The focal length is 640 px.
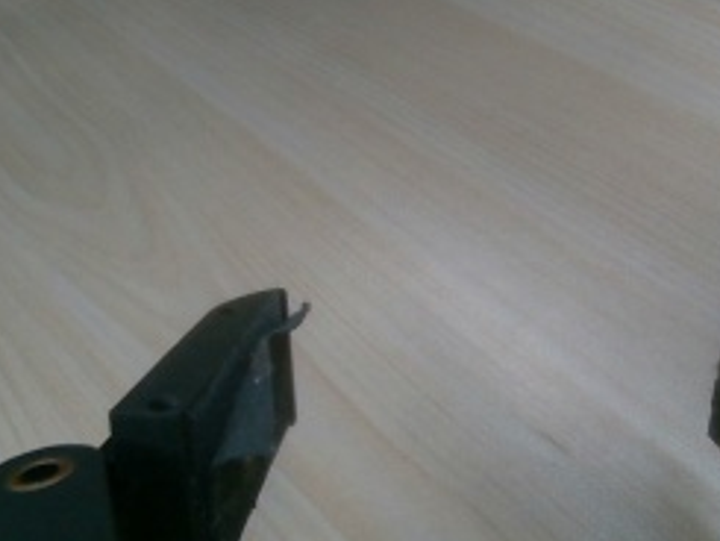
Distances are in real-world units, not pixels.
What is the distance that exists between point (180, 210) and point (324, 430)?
85mm

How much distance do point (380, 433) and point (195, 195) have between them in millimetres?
96

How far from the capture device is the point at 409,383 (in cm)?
14.6

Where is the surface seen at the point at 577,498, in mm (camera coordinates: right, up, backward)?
(44, -46, -122)

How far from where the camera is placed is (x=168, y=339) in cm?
17.1

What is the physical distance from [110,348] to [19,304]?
0.036 metres

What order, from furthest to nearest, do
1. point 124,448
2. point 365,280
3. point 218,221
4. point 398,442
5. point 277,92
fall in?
point 277,92 > point 218,221 > point 365,280 > point 398,442 > point 124,448

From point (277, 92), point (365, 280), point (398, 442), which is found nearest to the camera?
point (398, 442)

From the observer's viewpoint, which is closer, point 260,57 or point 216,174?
point 216,174

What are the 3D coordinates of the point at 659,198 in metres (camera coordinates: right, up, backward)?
(0.076, 0.018, -0.154)

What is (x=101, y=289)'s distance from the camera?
7.32 inches

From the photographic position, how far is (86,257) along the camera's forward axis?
0.194 metres

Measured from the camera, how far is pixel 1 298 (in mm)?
194

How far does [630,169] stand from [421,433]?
8.8 cm

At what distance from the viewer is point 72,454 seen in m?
0.069

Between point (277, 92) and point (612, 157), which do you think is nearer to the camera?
point (612, 157)

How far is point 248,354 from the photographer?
8.2 centimetres

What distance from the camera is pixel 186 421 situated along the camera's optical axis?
66 mm

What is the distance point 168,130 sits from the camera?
216 millimetres

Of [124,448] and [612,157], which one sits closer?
[124,448]

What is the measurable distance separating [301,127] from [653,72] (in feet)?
0.349

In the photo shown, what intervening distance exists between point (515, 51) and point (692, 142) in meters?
0.063

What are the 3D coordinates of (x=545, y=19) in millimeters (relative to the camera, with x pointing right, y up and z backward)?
(60, 81, -200)
